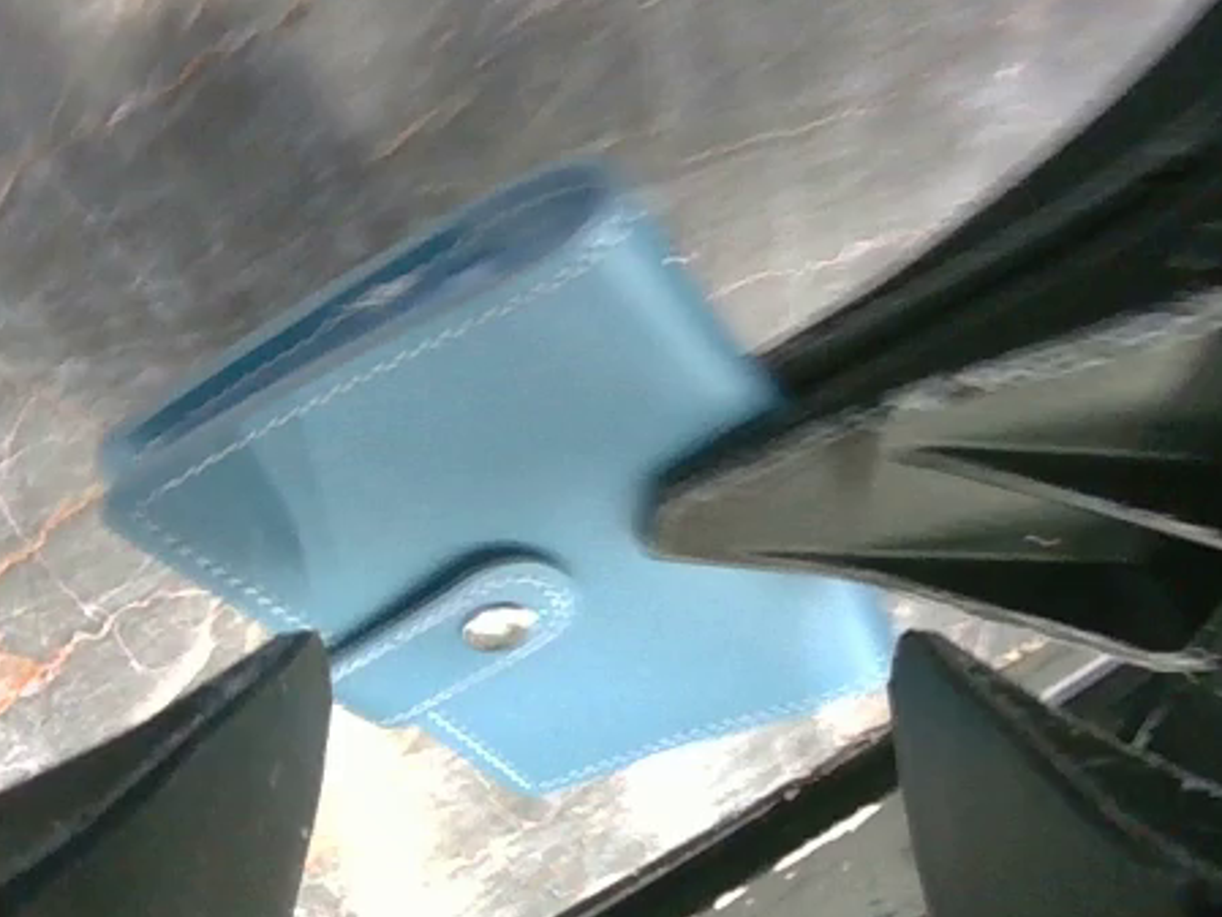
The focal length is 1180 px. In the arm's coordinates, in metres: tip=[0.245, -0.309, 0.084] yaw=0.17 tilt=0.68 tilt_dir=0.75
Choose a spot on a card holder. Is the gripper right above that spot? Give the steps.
Card holder: at (390, 480)
Where the gripper would land: (528, 587)
Error right in the image ~ -0.016 m
Error up in the image ~ 0.020 m
Image right, in the arm's axes = (cos(yaw), sin(yaw)) = (cos(0.17), sin(0.17)) = (0.986, 0.169)
Image up, in the arm's axes = (-sin(yaw), cos(yaw)) = (-0.169, 0.986)
Move = error right * image right + error up * image up = -0.016 * (0.986, 0.169) + 0.020 * (-0.169, 0.986) = (-0.019, 0.017) m
Target = tip + move = (0.245, -0.309) + (-0.019, 0.017) = (0.226, -0.292) m
Distance to move = sqrt((-0.019)**2 + 0.017**2) = 0.025 m
Lined up (within 0.02 m)? 0.025 >= 0.02, so no
